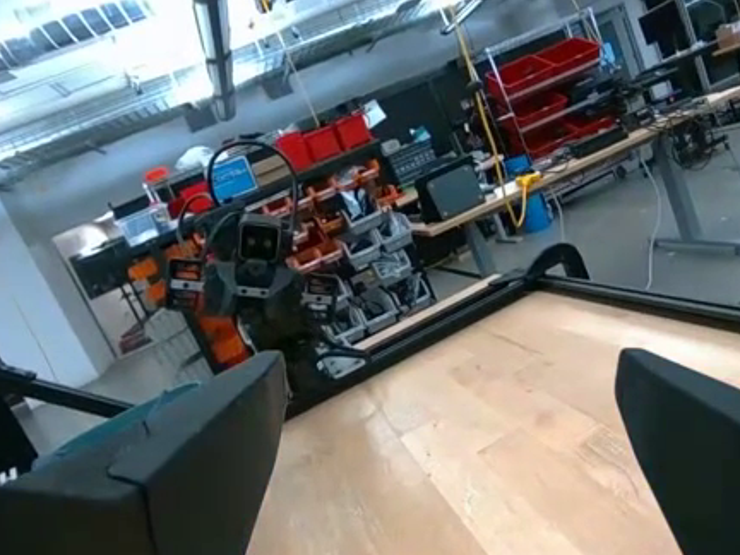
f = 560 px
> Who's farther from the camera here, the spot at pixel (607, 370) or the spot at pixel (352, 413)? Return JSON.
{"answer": "spot at pixel (352, 413)"}
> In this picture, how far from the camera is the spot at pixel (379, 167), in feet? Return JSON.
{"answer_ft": 8.4}
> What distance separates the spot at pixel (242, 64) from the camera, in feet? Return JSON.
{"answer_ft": 16.7}
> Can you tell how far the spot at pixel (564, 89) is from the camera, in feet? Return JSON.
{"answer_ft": 17.4}
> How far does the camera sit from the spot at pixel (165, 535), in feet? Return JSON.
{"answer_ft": 0.2}
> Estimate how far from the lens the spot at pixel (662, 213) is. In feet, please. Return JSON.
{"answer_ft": 12.5}
